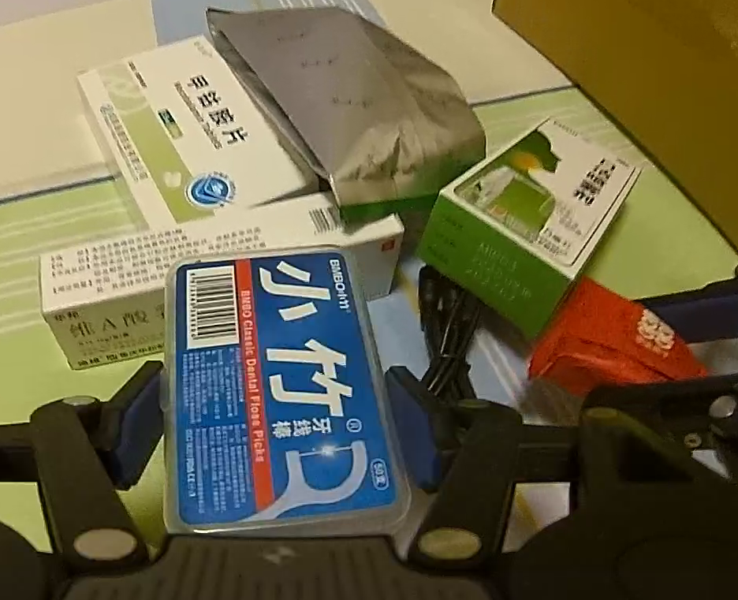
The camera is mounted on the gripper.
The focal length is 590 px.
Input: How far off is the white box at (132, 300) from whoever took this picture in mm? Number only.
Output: 178
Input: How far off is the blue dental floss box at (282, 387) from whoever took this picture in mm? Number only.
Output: 138
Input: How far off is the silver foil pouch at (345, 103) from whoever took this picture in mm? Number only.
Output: 216
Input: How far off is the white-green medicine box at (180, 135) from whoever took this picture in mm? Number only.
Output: 236
